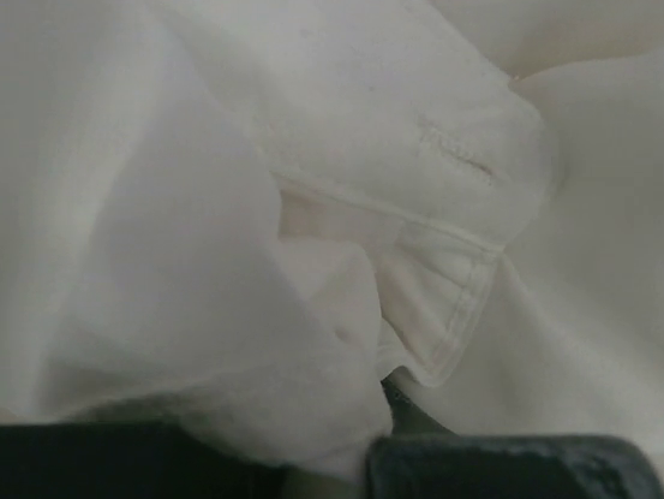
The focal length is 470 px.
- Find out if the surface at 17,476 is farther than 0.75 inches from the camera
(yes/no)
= yes
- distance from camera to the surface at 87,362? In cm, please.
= 7.3
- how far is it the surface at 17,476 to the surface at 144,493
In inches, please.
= 0.3
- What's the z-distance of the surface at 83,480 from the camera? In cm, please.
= 3.1
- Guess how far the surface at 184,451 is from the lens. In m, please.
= 0.041
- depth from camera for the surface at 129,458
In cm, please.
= 3.4
